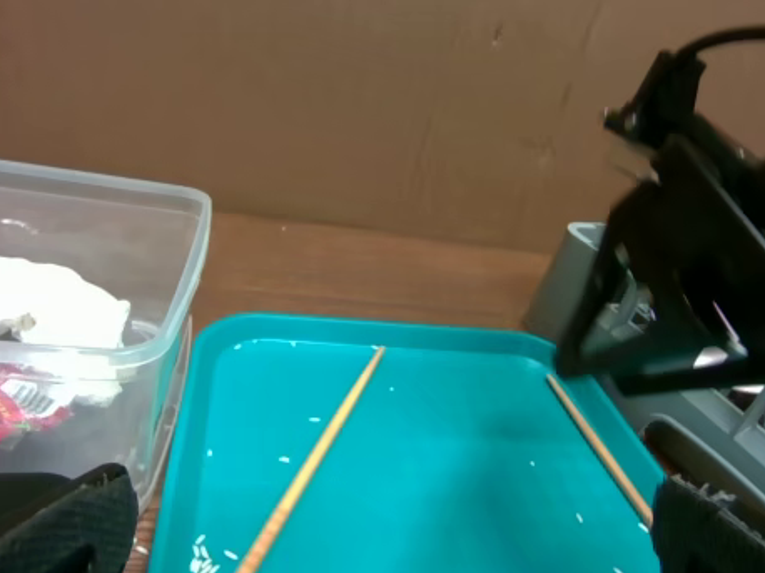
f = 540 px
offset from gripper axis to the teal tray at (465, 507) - Right 0.039 metres, down 0.168 metres.
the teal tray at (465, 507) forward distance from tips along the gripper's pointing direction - 0.156 metres.
